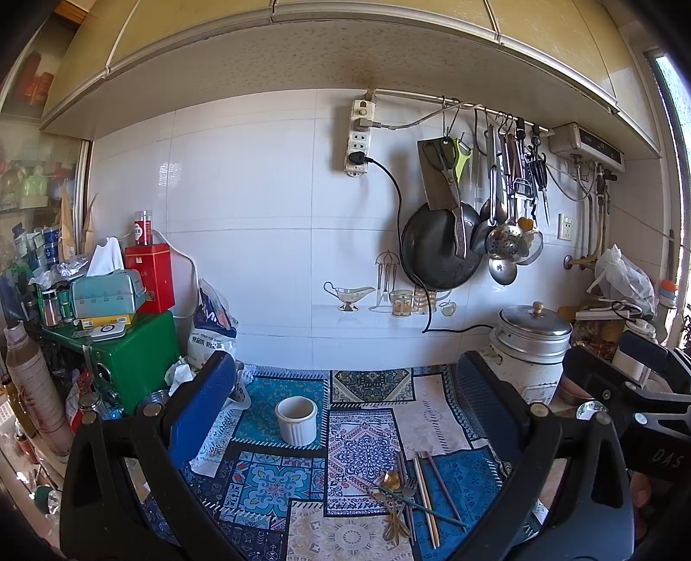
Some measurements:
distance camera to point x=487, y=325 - 0.730 m
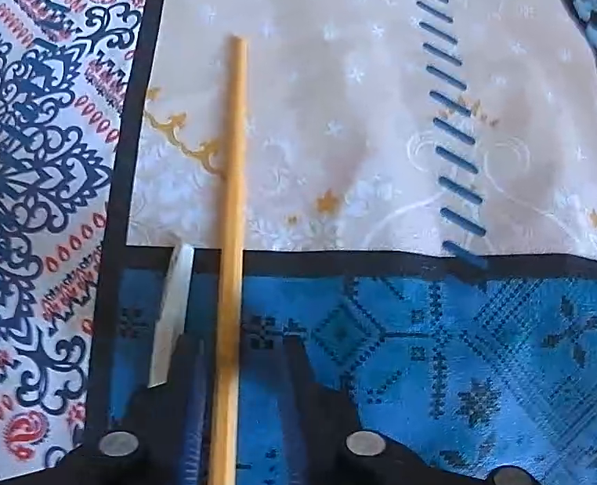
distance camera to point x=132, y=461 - 0.069 m
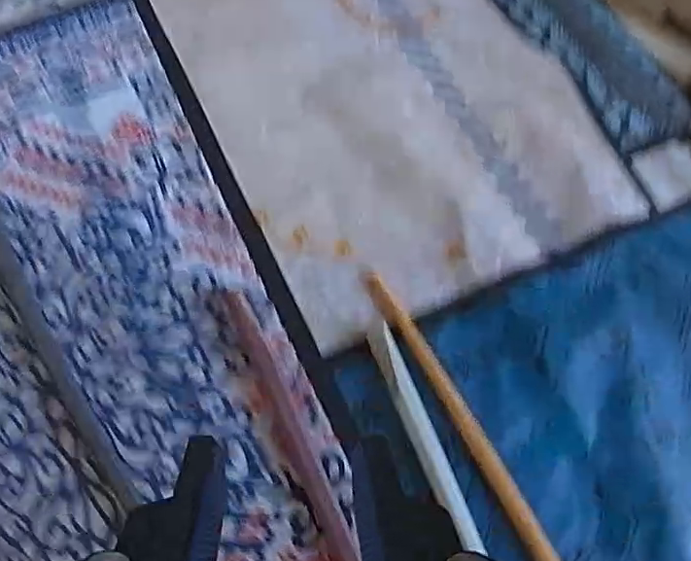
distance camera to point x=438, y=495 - 0.169 m
